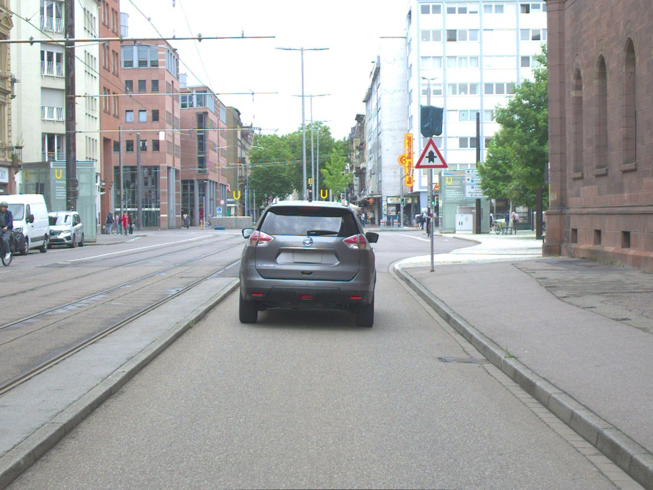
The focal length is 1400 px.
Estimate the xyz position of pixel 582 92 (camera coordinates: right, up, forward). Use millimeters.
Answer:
(7010, 4142, 38252)

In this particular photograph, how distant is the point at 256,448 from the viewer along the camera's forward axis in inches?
340

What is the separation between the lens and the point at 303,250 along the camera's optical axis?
17621mm

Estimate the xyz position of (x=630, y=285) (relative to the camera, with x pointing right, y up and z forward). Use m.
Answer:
(4.99, -0.66, 22.89)

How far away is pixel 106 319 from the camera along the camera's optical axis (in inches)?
686

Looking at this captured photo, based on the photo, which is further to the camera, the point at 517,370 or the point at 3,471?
the point at 517,370

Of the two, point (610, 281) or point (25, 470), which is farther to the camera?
point (610, 281)

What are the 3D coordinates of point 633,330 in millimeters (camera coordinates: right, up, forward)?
(3434, -947, 15647)

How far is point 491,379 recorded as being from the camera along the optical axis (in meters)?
12.7

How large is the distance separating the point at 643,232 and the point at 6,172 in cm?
4611

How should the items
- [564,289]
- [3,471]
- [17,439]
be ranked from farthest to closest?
1. [564,289]
2. [17,439]
3. [3,471]

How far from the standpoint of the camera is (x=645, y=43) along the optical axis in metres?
31.0

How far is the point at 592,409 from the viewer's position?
32.9 feet

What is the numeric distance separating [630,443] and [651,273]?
17.8 meters

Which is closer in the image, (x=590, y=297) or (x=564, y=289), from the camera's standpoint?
(x=590, y=297)

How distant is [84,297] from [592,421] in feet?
41.9

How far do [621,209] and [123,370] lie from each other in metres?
22.5

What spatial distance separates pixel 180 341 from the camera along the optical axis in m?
14.9

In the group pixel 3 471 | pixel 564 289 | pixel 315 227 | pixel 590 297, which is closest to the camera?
pixel 3 471

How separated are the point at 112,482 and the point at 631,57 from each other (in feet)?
86.5

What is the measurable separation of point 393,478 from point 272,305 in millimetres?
10766

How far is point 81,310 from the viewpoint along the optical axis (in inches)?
735

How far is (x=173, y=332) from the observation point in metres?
15.2
